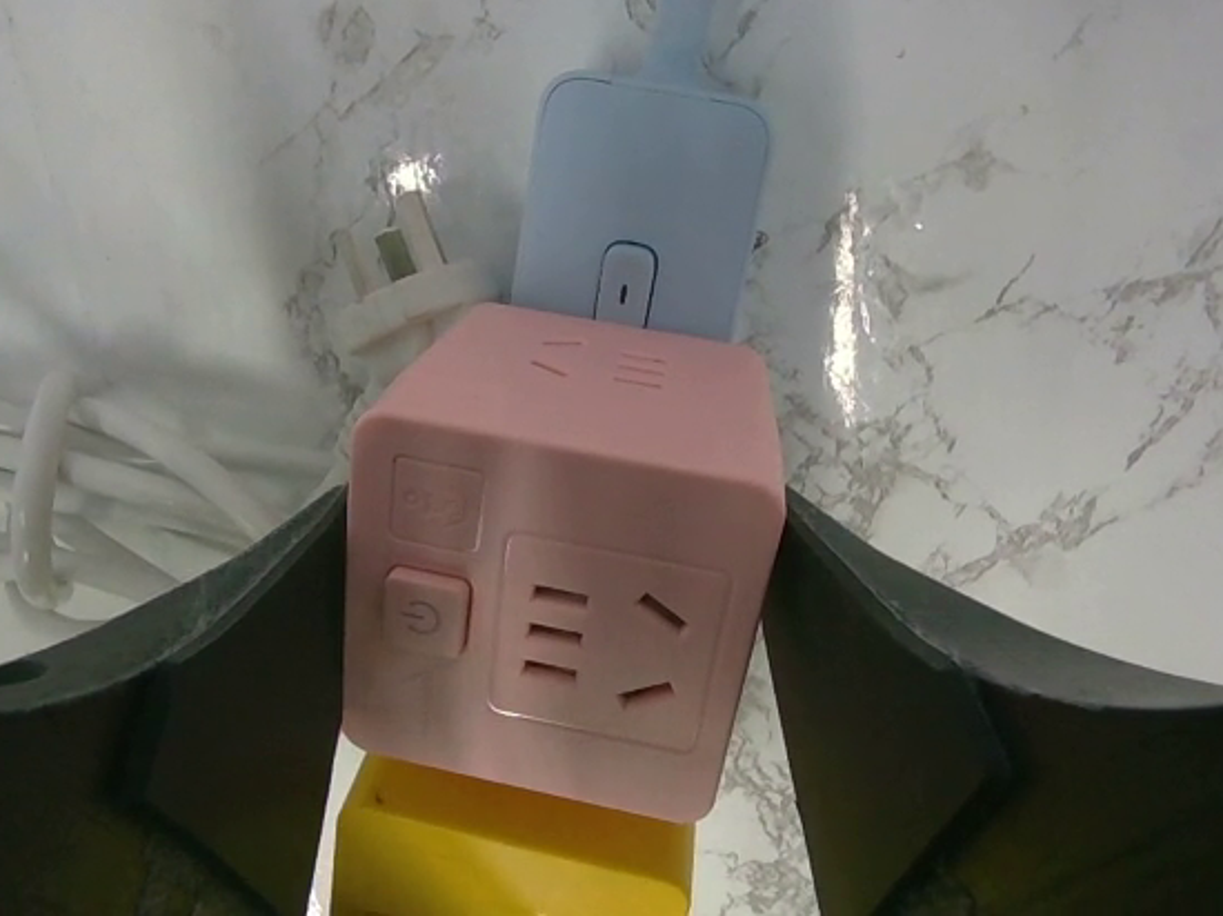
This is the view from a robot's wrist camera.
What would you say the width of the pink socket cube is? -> 6 cm
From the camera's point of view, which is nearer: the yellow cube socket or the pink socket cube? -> the pink socket cube
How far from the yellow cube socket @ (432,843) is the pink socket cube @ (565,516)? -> 6 cm
